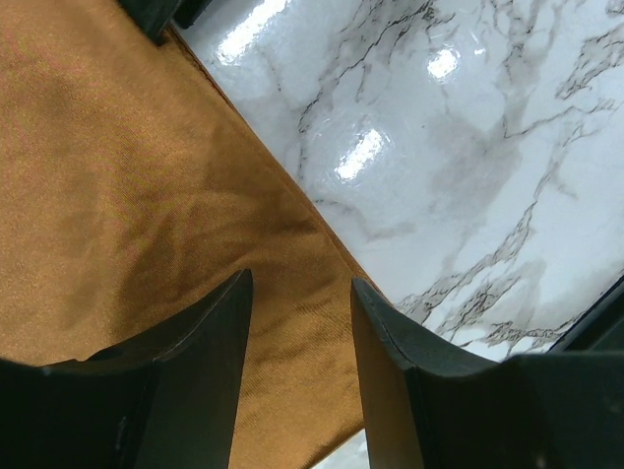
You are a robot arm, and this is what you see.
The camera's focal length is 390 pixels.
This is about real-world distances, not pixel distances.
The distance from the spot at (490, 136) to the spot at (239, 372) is 15.2 cm.
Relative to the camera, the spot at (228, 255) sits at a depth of 17.0 cm.
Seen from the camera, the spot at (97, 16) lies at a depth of 13.6 cm.
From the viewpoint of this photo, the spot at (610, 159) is 19.8 cm away.
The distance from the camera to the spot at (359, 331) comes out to 11.5 cm.
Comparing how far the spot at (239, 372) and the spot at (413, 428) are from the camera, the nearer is the spot at (413, 428).
